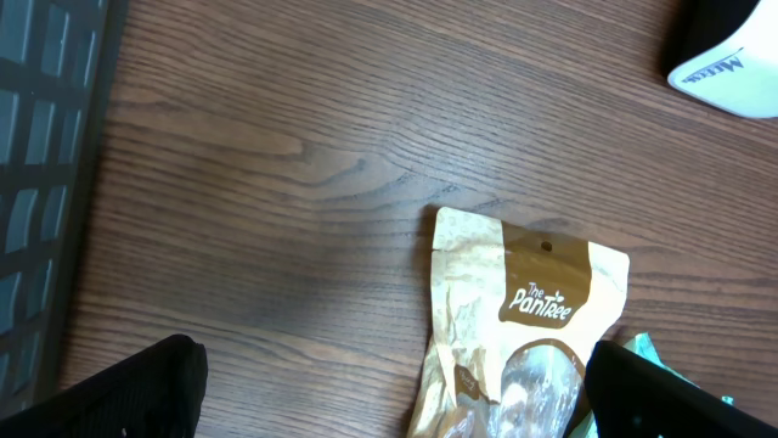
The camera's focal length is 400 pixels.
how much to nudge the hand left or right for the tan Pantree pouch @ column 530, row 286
Right: 8.4 centimeters

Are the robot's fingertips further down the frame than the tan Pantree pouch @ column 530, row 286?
Yes

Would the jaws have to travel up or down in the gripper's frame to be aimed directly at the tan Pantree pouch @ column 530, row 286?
Down

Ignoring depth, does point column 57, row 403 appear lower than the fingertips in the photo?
Yes

